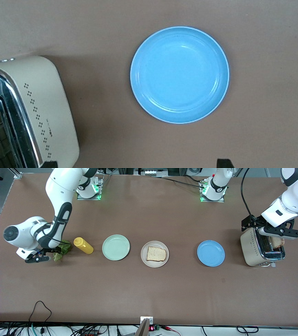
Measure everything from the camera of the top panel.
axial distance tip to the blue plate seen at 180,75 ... 0.39 metres.
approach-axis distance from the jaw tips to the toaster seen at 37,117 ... 0.25 metres.
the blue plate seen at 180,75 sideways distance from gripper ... Right by 0.06 metres.
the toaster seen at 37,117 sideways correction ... Left by 0.18 metres.
